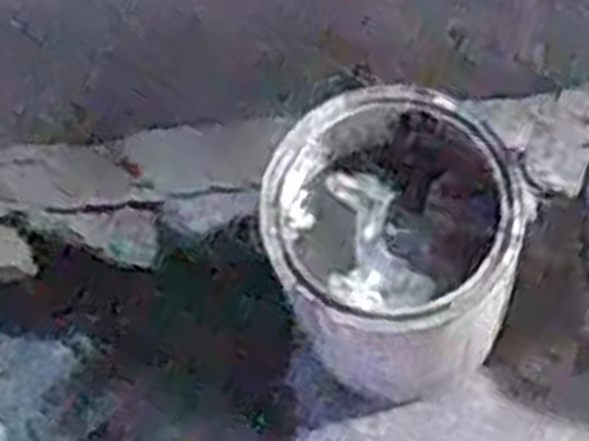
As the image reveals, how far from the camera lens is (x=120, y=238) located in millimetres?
1045

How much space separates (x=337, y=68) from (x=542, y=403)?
0.295 metres

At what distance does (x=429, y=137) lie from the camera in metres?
0.854

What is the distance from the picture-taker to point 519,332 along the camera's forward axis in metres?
0.905

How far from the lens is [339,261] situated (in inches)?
33.26

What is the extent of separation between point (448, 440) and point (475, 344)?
75 millimetres

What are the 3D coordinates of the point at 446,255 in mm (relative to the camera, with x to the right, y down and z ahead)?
(107, 25, 838)

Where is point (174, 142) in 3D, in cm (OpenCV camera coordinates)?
(-9.6, -6.3, 98.7)

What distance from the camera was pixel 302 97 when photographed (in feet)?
3.060

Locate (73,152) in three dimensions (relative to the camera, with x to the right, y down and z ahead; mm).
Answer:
(-181, -55, 1009)

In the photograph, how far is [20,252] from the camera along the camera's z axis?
1.053 meters

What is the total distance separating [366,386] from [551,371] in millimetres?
142

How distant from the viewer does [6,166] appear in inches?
40.22

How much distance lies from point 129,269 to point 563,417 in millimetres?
398

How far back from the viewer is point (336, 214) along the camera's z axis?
0.857 m

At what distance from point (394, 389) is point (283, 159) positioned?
8.63 inches

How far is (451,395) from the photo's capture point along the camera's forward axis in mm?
897
